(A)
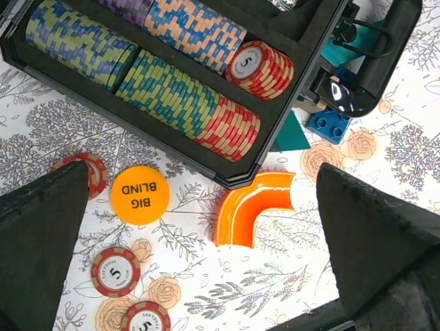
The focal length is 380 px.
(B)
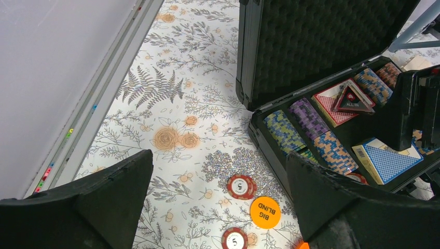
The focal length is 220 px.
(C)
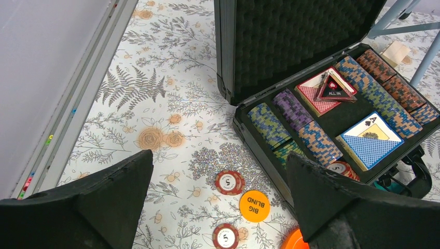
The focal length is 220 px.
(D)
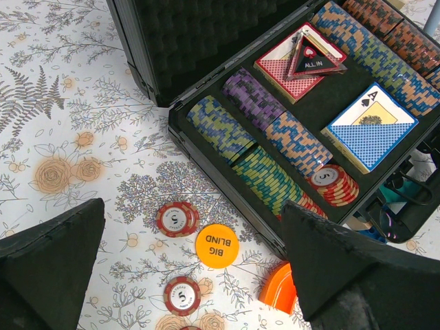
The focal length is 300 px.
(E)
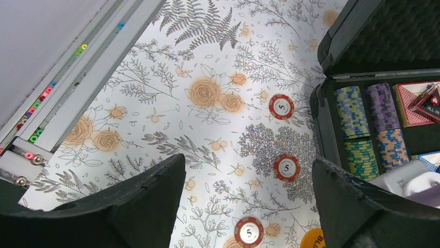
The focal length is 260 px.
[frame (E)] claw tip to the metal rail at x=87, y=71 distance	32.5 cm
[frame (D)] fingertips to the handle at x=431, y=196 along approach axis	10.4 cm
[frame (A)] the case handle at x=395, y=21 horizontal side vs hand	right
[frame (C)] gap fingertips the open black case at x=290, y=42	28.3 cm
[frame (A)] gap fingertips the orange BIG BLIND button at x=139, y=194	17.9 cm
